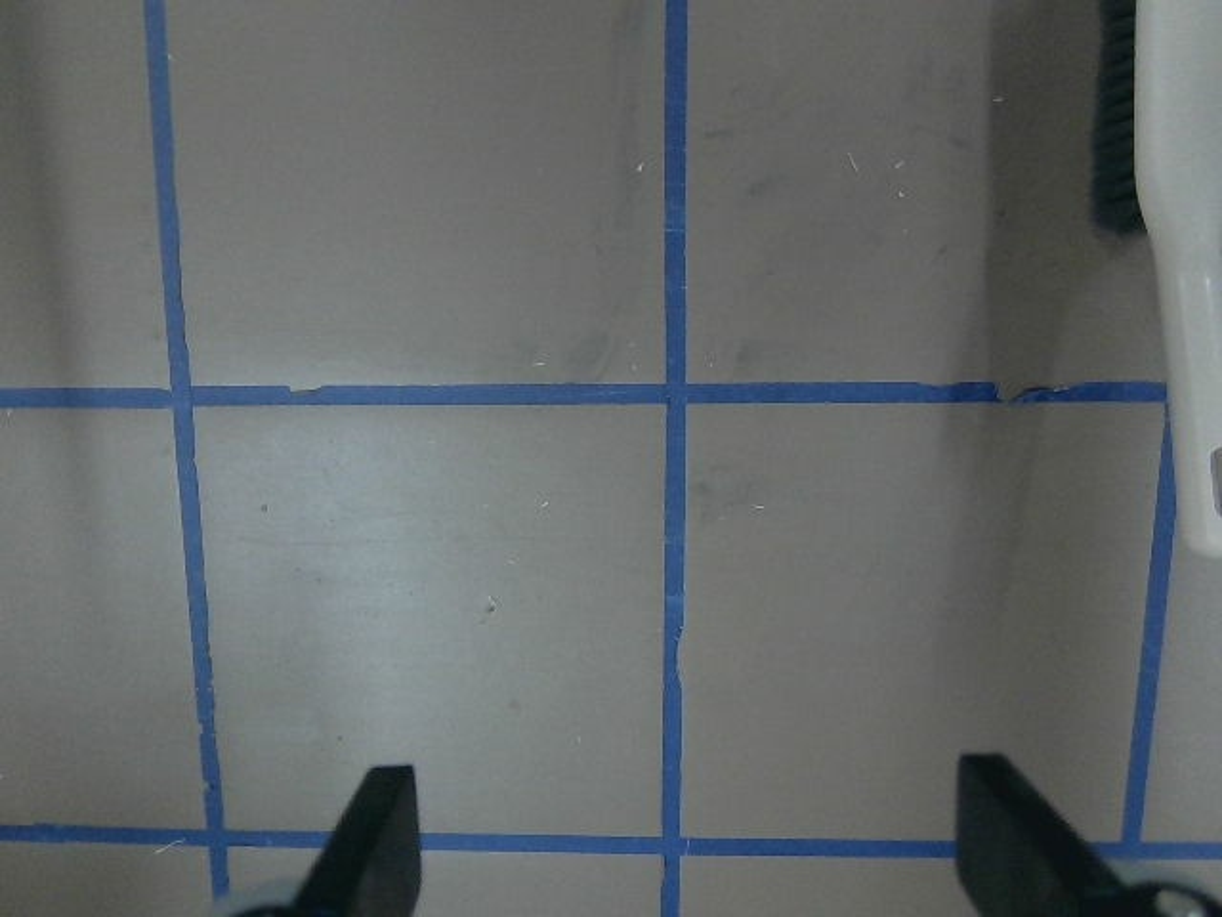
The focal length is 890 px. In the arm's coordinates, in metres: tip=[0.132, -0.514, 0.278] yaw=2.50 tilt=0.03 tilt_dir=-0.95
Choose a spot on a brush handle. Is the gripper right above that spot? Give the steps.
Brush handle: at (1177, 134)
Where the gripper would land: (662, 525)
Offset right in the picture ≈ 0.205 m
Offset up in the picture ≈ 0.164 m
Picture right, in the arm's axes = (cos(yaw), sin(yaw)) = (cos(2.50), sin(2.50)) = (-0.801, 0.598)
Picture up, in the arm's axes = (-sin(yaw), cos(yaw)) = (-0.598, -0.801)
Move = offset right × picture right + offset up × picture up = 0.205 × (-0.801, 0.598) + 0.164 × (-0.598, -0.801) = (-0.262, -0.009) m
New position = tip + move = (0.132, -0.514) + (-0.262, -0.009) = (-0.130, -0.523) m
Distance to move = √((-0.262)² + (-0.009)²) = 0.262 m
Lined up (within 0.02 m)? 0.262 ≥ 0.02, so no
